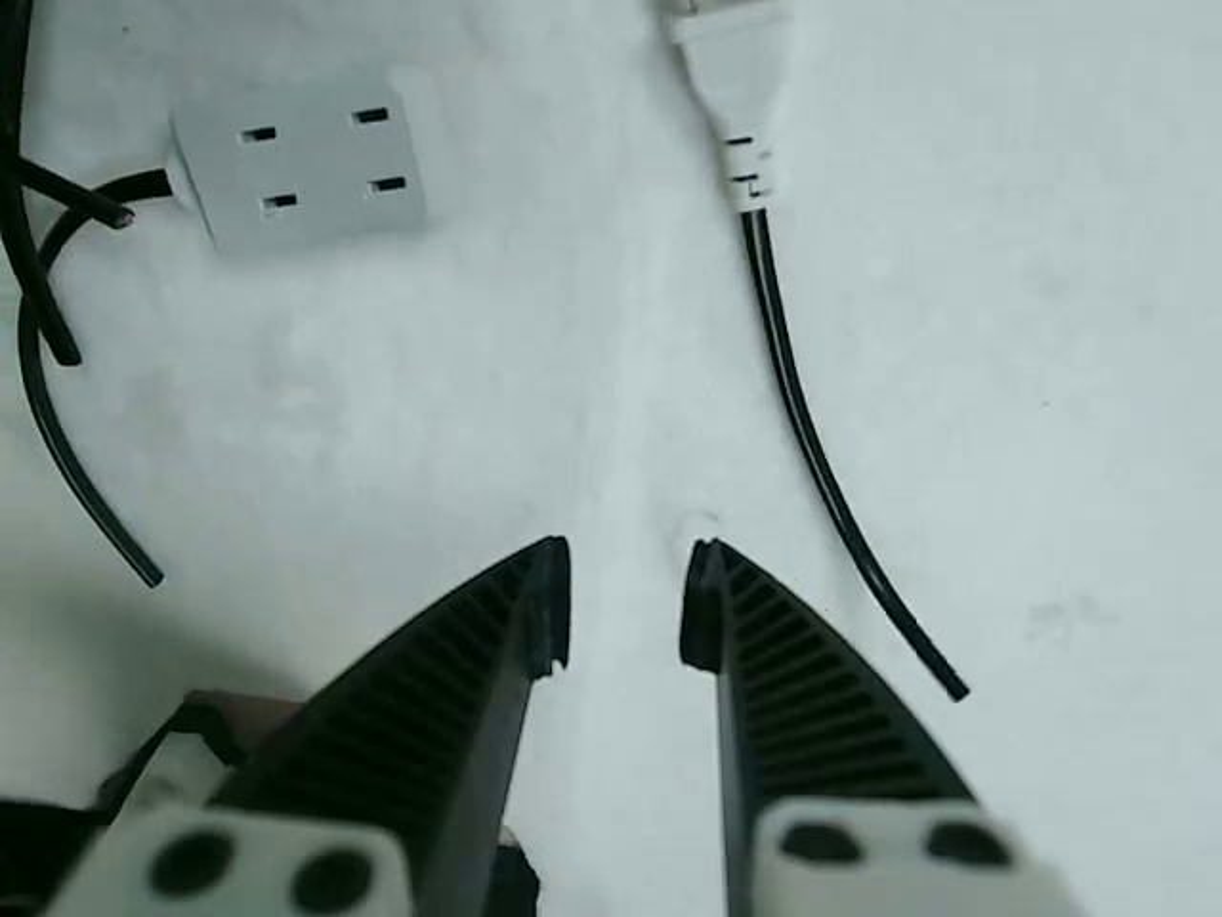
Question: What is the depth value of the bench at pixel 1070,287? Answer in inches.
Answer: 7 in.

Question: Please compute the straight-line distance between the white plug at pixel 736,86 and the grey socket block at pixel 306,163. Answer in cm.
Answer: 8 cm.

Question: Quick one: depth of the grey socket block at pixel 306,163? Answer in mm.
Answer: 159 mm.

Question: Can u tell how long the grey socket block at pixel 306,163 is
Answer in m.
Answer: 0.04 m.

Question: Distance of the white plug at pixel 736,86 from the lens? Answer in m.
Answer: 0.17 m.

